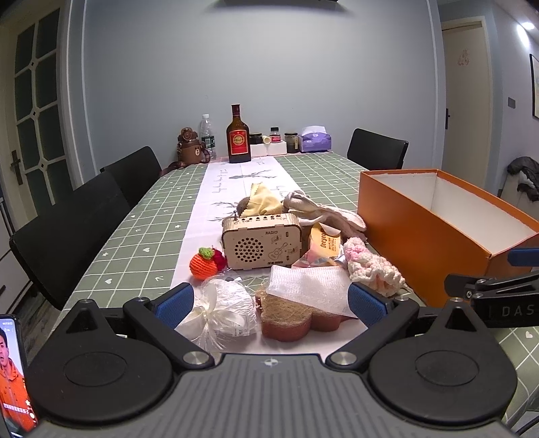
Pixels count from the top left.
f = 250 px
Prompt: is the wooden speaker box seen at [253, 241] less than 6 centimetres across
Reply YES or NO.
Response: NO

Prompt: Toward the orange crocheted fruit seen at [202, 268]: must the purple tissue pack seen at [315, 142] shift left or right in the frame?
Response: left

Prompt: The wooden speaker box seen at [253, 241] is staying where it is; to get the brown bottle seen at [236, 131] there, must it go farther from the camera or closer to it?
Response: closer

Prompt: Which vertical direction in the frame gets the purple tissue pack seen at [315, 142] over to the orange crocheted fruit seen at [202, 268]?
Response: down

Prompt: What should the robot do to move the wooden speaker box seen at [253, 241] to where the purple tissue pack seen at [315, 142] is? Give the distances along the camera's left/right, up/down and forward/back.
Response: 24.1 centimetres right, 42.4 centimetres up and 79.0 centimetres forward

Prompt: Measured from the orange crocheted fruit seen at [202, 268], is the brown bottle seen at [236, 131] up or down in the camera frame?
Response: up

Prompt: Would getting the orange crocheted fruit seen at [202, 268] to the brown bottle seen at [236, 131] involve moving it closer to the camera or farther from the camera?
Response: farther

